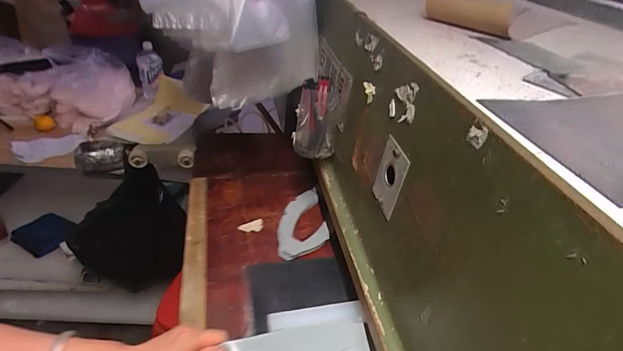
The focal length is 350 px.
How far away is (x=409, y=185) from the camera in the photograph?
0.395m

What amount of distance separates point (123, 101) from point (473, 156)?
122.8cm

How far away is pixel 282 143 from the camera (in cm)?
85.1

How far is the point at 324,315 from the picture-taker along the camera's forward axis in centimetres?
49.9

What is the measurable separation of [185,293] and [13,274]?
1061 millimetres

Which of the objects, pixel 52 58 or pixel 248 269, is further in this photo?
pixel 52 58

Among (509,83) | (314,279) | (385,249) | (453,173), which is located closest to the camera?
(453,173)

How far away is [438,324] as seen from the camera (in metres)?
0.352

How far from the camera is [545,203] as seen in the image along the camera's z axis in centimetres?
22.5

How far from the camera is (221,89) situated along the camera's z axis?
0.673 m

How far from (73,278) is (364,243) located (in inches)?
44.40

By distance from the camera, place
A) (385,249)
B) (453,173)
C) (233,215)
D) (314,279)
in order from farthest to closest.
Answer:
(233,215) > (314,279) > (385,249) > (453,173)

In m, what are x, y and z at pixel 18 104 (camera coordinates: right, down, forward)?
(-0.885, -0.216, 1.069)

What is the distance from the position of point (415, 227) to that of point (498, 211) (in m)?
0.128

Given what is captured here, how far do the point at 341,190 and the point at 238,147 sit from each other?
338 mm

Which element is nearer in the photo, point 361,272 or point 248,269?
point 361,272

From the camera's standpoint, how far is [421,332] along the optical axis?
37.4 centimetres

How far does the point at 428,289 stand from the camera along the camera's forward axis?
36.8cm

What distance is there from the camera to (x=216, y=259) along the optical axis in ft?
1.906

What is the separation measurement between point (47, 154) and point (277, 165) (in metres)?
0.690

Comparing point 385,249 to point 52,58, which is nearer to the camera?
point 385,249

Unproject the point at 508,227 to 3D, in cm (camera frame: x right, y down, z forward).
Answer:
(14.4, 3.8, 25.9)

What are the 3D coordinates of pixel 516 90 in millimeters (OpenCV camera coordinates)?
(208, -86, 359)
